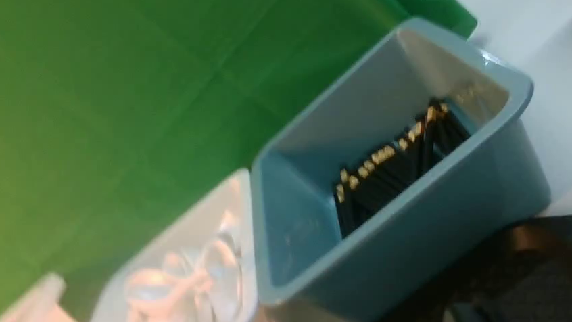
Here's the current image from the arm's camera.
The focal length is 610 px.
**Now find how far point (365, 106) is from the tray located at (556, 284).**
They're about 27.4 centimeters apart.

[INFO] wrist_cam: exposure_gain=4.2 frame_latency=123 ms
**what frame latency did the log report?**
123 ms

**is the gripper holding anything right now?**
I can't see anything being held in this view.

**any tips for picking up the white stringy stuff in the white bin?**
Lift it slowly by one loop so it doesn't snag or tangle further.

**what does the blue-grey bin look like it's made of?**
It looks like smooth molded plastic.

